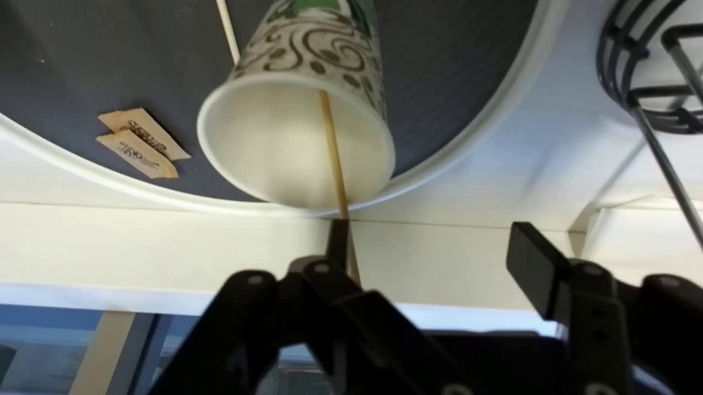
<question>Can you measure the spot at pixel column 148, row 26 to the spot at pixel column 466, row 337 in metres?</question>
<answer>0.273 m</answer>
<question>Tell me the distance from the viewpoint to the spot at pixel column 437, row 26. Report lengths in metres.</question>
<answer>0.250 m</answer>
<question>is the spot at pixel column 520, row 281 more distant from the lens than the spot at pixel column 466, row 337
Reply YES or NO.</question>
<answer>YES</answer>
